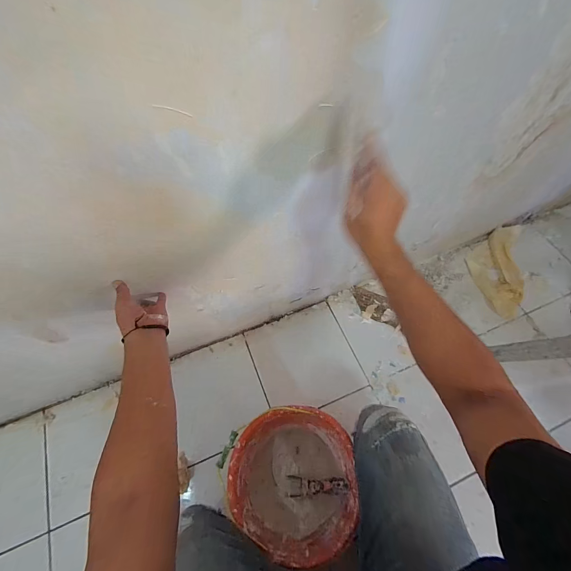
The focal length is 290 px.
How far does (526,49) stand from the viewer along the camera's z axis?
0.437m

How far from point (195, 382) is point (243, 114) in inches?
26.92

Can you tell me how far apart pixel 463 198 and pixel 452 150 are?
227 millimetres

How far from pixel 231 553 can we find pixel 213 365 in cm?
42.4

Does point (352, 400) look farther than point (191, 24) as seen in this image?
Yes

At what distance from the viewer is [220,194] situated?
0.428m

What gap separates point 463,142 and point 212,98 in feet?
1.576

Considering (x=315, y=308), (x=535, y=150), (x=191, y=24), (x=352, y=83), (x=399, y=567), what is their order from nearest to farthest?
1. (x=191, y=24)
2. (x=352, y=83)
3. (x=399, y=567)
4. (x=535, y=150)
5. (x=315, y=308)

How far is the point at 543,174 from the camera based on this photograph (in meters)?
0.804

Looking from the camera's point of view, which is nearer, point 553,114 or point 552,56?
point 552,56

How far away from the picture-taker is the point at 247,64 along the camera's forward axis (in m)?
0.306

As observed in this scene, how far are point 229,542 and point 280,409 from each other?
0.774 feet

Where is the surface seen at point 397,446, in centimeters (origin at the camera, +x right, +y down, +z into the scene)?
(20.0, 29.1, 52.7)

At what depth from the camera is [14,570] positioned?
63.3 centimetres

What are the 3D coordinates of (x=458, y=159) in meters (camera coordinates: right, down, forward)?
(0.350, -0.253, 0.600)

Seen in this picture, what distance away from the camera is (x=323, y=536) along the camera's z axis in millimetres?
577

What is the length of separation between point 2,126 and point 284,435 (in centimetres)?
77.3

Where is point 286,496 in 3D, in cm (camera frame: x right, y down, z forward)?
(0.2, 49.9, 68.6)

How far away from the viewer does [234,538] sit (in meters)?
0.513

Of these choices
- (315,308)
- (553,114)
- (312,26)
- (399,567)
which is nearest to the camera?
(312,26)

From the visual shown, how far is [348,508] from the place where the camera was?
1.891 feet

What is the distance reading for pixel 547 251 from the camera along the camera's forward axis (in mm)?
958

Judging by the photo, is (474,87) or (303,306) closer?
(474,87)
